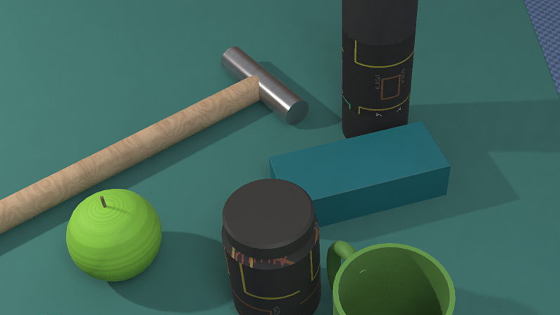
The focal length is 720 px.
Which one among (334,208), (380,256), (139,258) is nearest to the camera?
(380,256)

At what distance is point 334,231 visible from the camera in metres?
0.577

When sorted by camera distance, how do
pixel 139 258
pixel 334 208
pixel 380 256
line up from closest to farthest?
pixel 380 256
pixel 139 258
pixel 334 208

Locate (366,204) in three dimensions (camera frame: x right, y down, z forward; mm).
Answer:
(70, 38, 577)

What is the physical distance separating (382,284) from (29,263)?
0.950 ft

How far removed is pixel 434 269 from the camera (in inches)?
16.49

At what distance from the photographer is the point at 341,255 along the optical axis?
0.448m

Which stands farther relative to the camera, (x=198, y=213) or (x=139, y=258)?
(x=198, y=213)

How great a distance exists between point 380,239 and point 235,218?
154mm

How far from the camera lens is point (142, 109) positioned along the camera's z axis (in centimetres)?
70.0

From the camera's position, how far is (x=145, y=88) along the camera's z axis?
723mm

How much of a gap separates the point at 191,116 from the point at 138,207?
0.473ft

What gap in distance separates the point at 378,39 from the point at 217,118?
18.2cm

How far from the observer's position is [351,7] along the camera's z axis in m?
0.551

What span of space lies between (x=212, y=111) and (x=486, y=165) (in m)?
0.250

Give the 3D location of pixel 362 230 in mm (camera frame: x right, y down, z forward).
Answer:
(66, 59, 576)

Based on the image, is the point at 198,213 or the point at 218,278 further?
the point at 198,213

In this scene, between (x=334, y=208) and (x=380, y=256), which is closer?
(x=380, y=256)

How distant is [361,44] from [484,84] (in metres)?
0.190

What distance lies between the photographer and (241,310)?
0.509 meters

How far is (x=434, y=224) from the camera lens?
1.890 ft

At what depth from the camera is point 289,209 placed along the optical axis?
46.5 cm

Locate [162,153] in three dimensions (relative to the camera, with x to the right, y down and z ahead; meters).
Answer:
(-0.107, -0.003, 0.654)
